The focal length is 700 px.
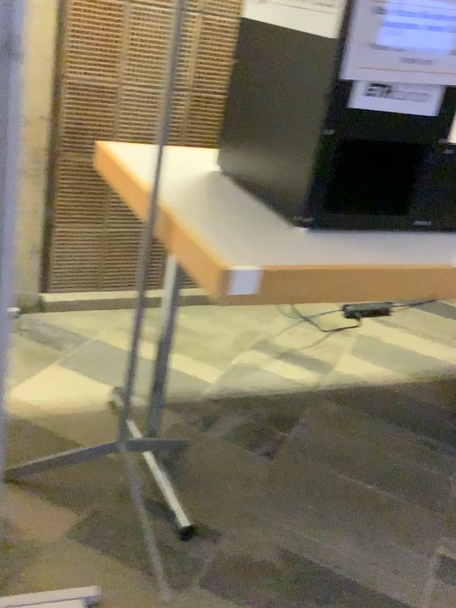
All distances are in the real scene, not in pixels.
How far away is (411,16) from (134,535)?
1.22m

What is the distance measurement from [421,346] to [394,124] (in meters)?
1.54

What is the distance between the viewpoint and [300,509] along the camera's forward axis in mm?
1775

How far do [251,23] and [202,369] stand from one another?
1180mm

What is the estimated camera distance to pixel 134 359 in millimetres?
1698

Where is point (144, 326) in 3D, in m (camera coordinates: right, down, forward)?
(-0.29, 0.08, 2.38)

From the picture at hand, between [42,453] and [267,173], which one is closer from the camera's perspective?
[267,173]

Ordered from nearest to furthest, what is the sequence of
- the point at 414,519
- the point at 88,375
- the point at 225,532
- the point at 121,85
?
the point at 225,532 < the point at 414,519 < the point at 88,375 < the point at 121,85

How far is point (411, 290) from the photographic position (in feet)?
4.36

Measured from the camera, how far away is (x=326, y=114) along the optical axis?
4.29 ft

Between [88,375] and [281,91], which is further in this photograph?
[88,375]

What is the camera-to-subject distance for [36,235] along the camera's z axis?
2.35 metres

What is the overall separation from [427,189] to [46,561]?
3.66ft

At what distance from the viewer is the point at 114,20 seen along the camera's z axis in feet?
7.13

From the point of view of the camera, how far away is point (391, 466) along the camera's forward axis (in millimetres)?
2007

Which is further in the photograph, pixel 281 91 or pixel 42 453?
pixel 42 453

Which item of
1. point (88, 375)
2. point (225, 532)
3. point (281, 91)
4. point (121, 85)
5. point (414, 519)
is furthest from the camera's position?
point (121, 85)

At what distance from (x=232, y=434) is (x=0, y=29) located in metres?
1.40

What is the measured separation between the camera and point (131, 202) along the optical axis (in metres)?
1.46

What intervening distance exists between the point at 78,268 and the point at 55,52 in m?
0.75

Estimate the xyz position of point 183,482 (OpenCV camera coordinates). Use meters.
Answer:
(-0.11, 0.46, 1.78)

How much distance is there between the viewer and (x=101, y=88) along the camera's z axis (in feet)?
7.41

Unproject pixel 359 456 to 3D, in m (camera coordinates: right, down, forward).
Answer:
(0.38, 0.44, 2.02)
